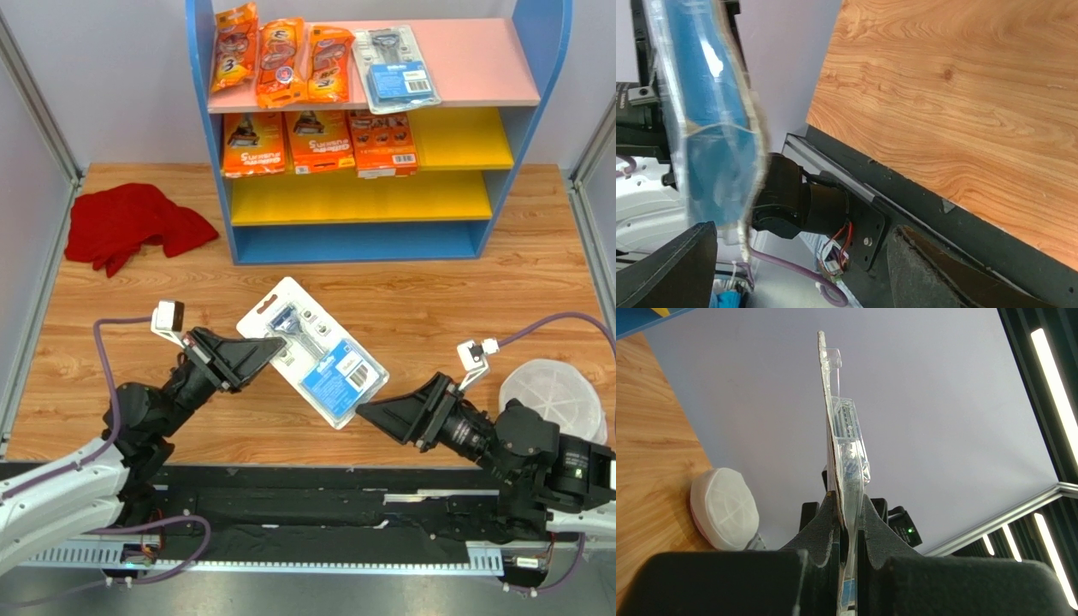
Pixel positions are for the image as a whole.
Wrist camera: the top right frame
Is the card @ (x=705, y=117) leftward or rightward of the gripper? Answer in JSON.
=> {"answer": "left"}
